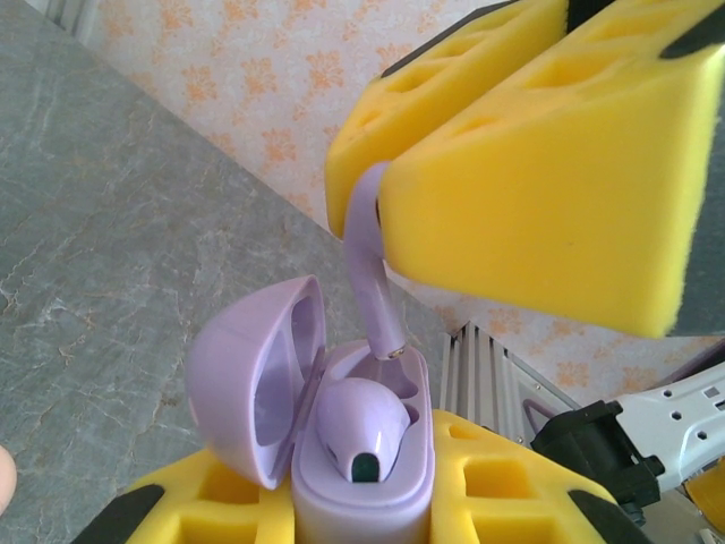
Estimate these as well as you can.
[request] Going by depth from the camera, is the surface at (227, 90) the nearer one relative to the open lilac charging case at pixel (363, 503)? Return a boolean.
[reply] False
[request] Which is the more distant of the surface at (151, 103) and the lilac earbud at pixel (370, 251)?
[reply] My answer is the surface at (151, 103).
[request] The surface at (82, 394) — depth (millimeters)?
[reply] Looks like 274 mm.
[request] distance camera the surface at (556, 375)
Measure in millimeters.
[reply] Depth: 699 mm.
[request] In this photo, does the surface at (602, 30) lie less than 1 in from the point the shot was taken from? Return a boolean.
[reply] False
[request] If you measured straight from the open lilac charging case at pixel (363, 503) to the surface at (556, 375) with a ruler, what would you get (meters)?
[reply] 0.729 m
